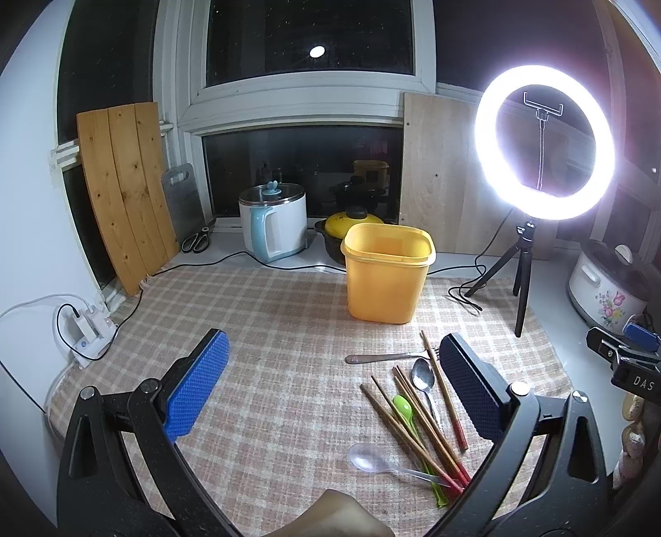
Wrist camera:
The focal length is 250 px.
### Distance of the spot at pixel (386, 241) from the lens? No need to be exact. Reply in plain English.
18 inches or so.

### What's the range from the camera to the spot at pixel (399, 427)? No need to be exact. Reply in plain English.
Somewhere near 10 inches.

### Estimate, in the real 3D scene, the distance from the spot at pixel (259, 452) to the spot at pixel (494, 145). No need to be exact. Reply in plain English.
My estimate is 22 inches.

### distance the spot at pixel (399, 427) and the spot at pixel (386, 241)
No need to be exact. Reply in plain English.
About 12 inches apart.

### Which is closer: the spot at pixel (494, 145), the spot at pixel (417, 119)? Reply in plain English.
I'd say the spot at pixel (494, 145).

